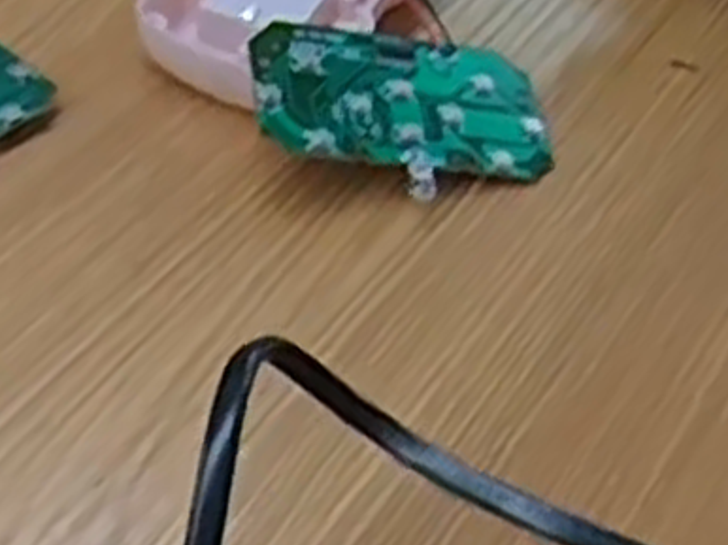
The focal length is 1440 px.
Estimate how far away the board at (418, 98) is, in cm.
33.7
